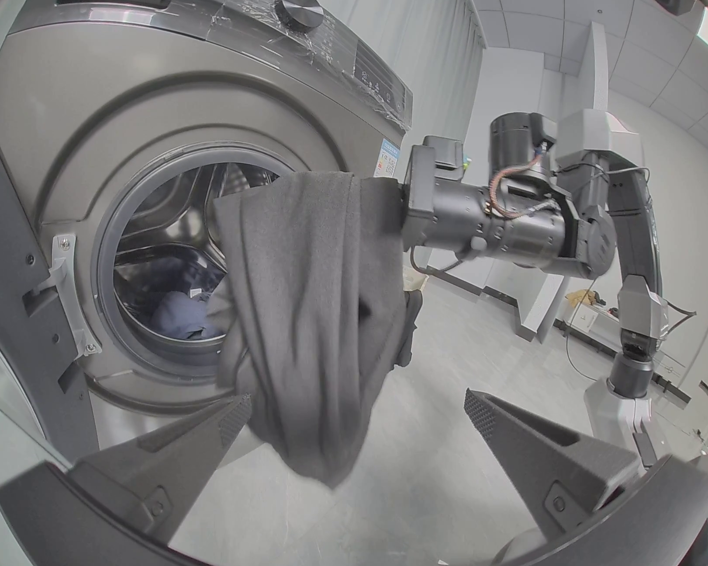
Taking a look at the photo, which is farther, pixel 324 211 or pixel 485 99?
pixel 485 99

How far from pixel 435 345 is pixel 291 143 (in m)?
1.156

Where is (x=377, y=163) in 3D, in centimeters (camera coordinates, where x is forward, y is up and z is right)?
(37.1, 21.1, 4.1)

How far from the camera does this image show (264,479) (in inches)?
15.50

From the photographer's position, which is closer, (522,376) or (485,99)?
(522,376)

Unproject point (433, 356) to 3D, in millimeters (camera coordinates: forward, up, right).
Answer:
(1049, -360, 388)

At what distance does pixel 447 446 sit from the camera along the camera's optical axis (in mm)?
585

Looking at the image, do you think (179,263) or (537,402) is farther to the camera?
(537,402)

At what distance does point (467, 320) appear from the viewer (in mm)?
1593

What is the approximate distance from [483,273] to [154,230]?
267.6cm

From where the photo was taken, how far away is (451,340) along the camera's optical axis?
1.242 meters

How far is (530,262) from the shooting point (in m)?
0.163

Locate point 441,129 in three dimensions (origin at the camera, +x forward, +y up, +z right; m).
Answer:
(1.595, 1.289, 0.731)

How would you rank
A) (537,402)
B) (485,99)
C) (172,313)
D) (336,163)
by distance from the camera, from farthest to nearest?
1. (485,99)
2. (537,402)
3. (172,313)
4. (336,163)

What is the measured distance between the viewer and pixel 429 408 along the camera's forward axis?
730mm

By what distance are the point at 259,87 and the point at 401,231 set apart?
219 millimetres

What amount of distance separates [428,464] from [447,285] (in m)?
2.125

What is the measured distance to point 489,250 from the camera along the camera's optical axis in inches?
6.25

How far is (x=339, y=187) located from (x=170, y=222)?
1.453ft

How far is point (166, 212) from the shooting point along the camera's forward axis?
0.369m

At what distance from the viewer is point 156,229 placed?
36.9 cm

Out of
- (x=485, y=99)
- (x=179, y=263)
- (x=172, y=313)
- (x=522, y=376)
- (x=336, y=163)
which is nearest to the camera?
(x=336, y=163)

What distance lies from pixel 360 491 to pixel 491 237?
23.87 inches
